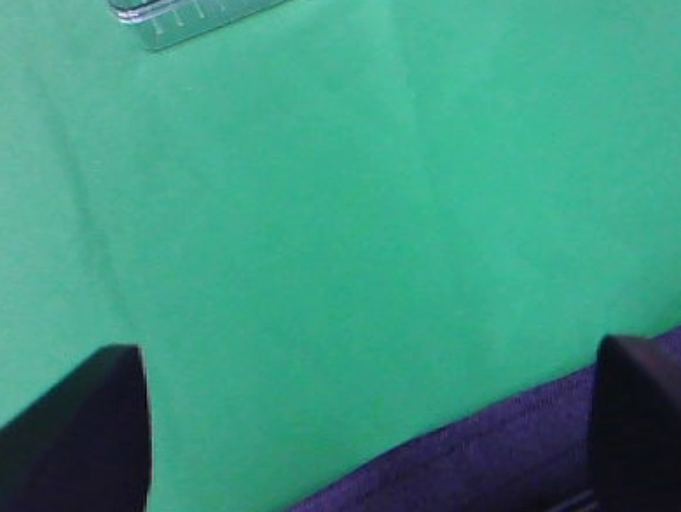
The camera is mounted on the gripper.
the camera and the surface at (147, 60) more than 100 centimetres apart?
No
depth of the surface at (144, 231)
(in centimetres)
The depth is 39.7 centimetres.
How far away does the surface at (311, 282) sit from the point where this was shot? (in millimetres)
Somewhere near 395 millimetres.
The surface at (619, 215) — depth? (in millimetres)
It's 406 millimetres away.
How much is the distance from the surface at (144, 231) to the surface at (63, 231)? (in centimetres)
Estimated: 3.6 centimetres.
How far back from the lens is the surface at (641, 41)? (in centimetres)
Roughly 42.6 centimetres from the viewpoint.
